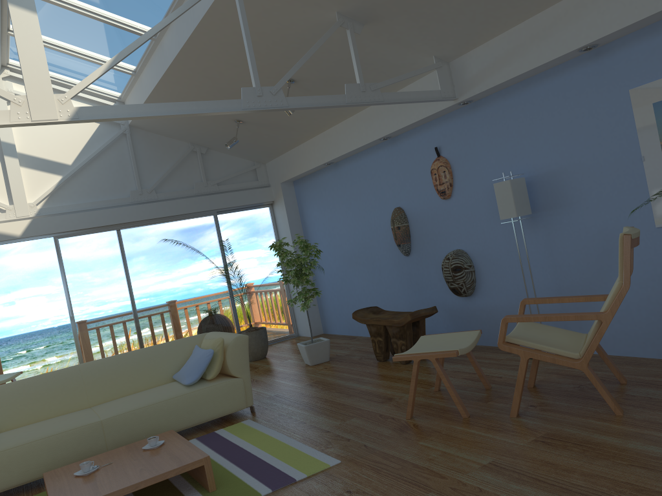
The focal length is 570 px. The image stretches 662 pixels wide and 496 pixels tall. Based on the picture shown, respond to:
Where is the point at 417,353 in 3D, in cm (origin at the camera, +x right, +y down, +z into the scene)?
(57, 69, 373)

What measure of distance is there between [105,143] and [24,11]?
410 centimetres

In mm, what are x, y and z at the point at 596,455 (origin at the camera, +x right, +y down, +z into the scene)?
(1258, 985, 2717)

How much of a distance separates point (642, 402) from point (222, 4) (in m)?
3.99

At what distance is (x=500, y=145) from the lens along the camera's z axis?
4.84 metres

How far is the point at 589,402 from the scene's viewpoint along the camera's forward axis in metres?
3.42

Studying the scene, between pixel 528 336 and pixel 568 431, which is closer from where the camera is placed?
pixel 568 431

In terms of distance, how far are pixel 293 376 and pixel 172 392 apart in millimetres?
1612

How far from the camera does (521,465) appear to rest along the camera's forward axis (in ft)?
9.08

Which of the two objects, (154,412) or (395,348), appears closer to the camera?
(154,412)

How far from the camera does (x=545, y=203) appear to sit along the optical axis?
4554mm

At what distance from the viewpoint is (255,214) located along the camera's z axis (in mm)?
8234

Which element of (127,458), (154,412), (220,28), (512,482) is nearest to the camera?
(512,482)

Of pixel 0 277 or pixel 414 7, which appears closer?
pixel 414 7

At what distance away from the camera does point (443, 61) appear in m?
4.86

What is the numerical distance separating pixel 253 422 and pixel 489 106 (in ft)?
10.6

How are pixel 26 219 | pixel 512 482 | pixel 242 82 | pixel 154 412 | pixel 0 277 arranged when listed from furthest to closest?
pixel 0 277 > pixel 26 219 > pixel 242 82 > pixel 154 412 > pixel 512 482

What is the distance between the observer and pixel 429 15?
14.0 feet

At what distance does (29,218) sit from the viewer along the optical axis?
22.2 ft

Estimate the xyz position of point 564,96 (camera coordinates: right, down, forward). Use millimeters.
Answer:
(1730, -1122, 4244)

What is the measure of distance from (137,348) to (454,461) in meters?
5.24

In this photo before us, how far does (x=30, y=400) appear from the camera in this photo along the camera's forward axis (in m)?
4.42

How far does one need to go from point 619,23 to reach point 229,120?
14.5 feet
